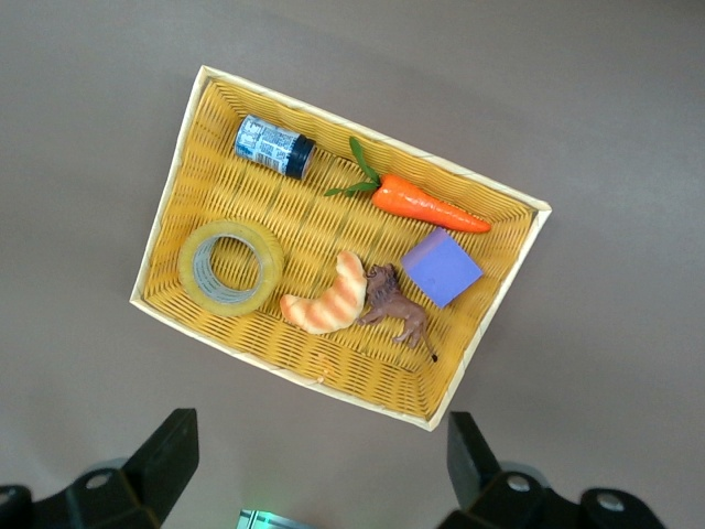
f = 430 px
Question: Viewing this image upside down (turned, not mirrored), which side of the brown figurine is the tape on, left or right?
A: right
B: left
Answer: A: right

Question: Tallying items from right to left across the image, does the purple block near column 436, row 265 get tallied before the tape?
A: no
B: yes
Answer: B: yes

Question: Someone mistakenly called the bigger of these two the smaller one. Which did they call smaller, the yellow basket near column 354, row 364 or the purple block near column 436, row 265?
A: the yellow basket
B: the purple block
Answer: A: the yellow basket

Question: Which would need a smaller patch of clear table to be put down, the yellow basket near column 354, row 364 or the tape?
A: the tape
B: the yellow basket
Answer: A: the tape

